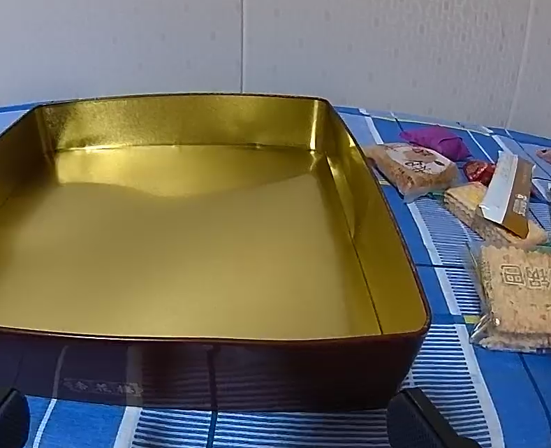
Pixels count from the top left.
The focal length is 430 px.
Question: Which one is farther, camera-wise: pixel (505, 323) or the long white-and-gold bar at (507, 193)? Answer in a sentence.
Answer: Depth comparison of pixel (505, 323) and the long white-and-gold bar at (507, 193): the farther is the long white-and-gold bar at (507, 193).

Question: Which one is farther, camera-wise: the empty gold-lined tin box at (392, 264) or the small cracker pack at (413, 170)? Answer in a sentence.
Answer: Depth comparison of the empty gold-lined tin box at (392, 264) and the small cracker pack at (413, 170): the farther is the small cracker pack.

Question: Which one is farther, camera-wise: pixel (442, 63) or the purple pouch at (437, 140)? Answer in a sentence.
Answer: Depth comparison of pixel (442, 63) and the purple pouch at (437, 140): the farther is pixel (442, 63).

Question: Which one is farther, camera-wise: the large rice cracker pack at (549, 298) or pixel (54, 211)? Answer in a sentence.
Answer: Depth comparison of the large rice cracker pack at (549, 298) and pixel (54, 211): the farther is pixel (54, 211).

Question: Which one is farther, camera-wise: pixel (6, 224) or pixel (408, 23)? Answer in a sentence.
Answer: Depth comparison of pixel (6, 224) and pixel (408, 23): the farther is pixel (408, 23).

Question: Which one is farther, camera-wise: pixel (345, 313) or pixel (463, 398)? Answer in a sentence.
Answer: Depth comparison of pixel (345, 313) and pixel (463, 398): the farther is pixel (345, 313).

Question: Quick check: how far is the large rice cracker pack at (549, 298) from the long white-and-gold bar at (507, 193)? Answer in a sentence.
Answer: The distance from the large rice cracker pack at (549, 298) to the long white-and-gold bar at (507, 193) is 11.9cm.

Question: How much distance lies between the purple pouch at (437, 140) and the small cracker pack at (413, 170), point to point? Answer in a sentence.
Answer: Going straight from the purple pouch at (437, 140) to the small cracker pack at (413, 170) covers 8.2cm.

